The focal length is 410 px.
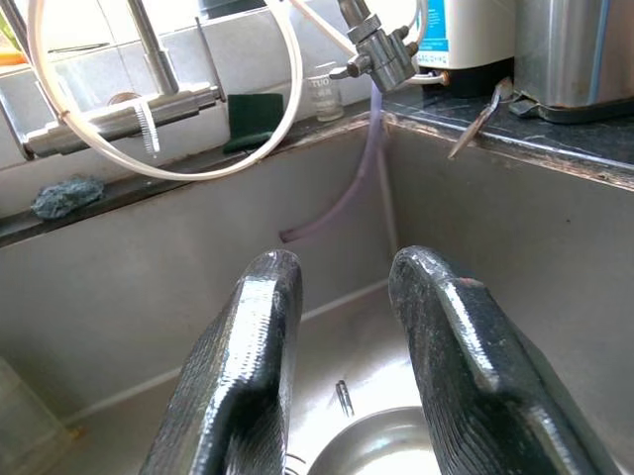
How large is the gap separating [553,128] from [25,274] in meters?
0.48

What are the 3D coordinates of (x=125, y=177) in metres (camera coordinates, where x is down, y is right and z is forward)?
(-0.063, -0.207, 0.415)

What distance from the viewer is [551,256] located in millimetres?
281

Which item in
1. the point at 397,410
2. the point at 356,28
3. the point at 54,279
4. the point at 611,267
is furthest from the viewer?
the point at 54,279

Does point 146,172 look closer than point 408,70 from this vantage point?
No

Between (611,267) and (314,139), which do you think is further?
(314,139)

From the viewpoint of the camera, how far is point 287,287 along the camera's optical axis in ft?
0.25

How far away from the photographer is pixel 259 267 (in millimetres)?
84

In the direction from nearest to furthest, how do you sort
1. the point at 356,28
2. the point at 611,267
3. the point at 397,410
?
the point at 611,267
the point at 356,28
the point at 397,410

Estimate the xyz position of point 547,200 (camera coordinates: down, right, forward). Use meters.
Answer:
(-0.025, 0.153, 0.266)

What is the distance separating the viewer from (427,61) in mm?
429

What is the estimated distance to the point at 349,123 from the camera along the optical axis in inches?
17.55

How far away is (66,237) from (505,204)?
0.40 metres

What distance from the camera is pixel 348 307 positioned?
0.52m

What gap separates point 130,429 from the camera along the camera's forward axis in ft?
1.41

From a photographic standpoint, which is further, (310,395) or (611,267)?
(310,395)

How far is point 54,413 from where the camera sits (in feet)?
1.44

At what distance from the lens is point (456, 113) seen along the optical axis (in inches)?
14.51

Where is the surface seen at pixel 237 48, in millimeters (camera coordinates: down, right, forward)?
(-206, -91, 428)

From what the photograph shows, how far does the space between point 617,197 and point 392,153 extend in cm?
24.7

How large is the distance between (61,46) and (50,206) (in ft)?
0.55

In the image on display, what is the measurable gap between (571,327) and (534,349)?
27.4 cm

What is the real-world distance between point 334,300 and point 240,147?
0.748 ft
